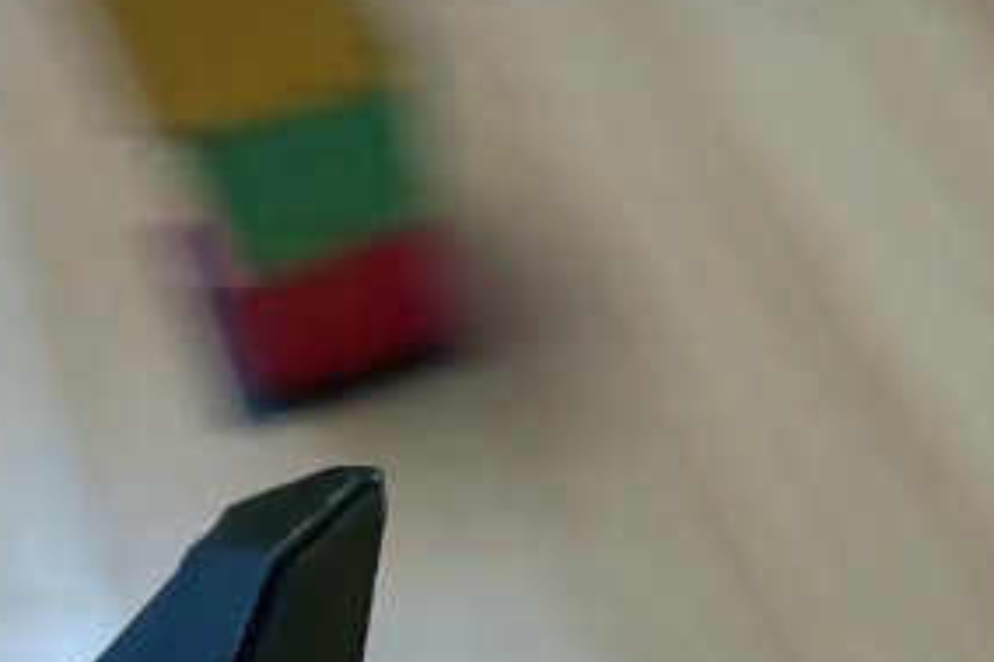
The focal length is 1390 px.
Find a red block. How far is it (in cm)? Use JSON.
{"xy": [365, 313], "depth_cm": 25.7}
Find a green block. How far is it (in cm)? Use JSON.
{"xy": [309, 183], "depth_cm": 22.1}
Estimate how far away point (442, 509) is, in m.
0.26
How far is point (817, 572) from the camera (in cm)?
25.7
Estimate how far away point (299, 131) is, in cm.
21.1
